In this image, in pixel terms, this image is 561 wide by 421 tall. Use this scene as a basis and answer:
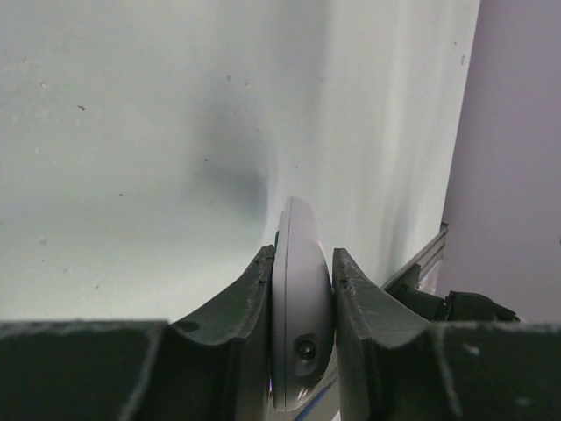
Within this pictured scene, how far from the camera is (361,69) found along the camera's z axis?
318mm

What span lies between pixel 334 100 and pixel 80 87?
0.193m

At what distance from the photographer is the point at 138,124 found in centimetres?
16.5

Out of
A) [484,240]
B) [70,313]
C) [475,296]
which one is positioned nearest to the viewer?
[70,313]

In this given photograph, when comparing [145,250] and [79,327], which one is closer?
[79,327]

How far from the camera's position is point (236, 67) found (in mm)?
202

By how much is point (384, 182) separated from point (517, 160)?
40.6 cm

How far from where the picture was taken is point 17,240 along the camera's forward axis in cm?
13.8

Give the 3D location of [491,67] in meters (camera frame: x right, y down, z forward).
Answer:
(0.388, -0.264, 0.659)

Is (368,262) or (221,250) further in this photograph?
(368,262)

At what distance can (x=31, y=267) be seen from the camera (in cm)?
14.4

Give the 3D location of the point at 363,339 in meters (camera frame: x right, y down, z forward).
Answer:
(0.015, 0.023, 0.066)

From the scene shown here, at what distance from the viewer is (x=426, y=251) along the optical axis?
0.657 meters

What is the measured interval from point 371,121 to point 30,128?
0.943 ft

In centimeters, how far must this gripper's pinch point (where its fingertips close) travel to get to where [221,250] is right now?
8.8

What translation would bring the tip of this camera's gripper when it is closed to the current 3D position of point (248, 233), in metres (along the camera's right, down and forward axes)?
(-0.031, -0.005, 0.093)

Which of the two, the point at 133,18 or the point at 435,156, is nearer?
the point at 133,18

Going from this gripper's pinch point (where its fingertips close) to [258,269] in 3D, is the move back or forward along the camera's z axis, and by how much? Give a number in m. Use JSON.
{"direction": "back", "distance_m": 0.029}

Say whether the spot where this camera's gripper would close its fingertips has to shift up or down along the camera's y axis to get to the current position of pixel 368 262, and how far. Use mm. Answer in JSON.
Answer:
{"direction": "down", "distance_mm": 42}

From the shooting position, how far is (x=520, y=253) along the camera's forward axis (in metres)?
0.688

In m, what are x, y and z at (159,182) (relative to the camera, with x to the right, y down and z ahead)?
(-0.055, -0.013, 0.180)

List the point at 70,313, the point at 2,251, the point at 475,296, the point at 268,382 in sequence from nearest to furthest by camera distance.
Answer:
the point at 268,382
the point at 2,251
the point at 70,313
the point at 475,296

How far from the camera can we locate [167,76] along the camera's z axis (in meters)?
0.171

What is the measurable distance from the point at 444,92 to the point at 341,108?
0.332 metres

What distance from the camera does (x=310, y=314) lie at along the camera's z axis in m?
0.107

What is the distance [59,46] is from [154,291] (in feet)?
0.369

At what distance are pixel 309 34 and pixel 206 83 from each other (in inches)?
3.84
